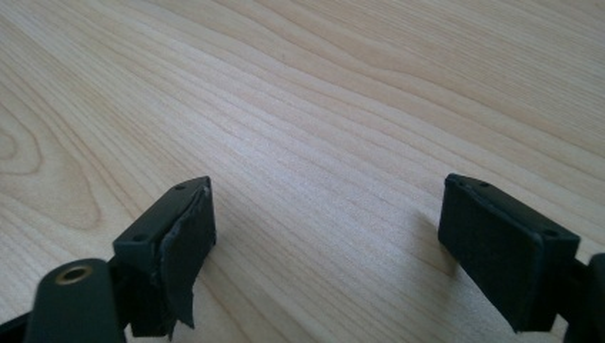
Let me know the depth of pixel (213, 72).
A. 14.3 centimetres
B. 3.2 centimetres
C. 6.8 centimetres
A
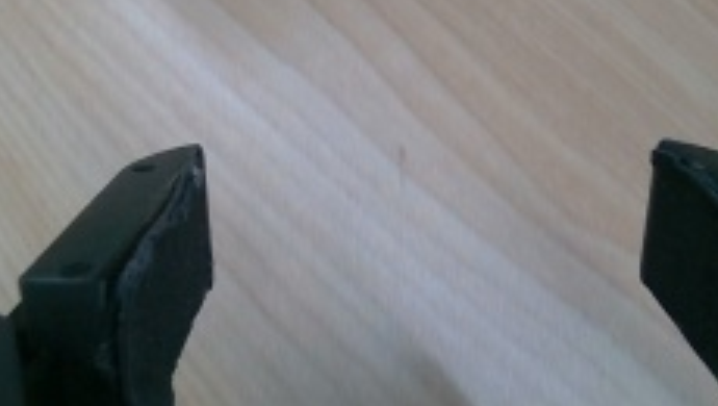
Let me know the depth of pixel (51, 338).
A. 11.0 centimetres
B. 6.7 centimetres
B
